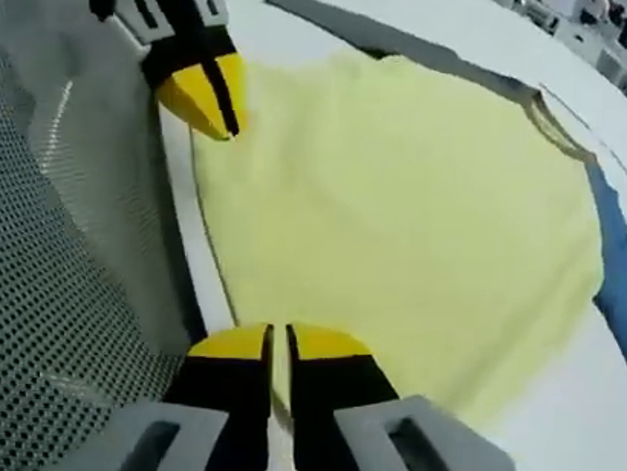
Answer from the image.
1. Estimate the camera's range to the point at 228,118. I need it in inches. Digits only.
6.9
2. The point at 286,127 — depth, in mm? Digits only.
248
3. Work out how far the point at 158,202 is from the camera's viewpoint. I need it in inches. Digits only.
8.0
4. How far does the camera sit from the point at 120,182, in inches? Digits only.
7.9
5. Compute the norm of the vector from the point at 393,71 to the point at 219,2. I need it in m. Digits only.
0.221
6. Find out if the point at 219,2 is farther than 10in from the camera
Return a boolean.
false
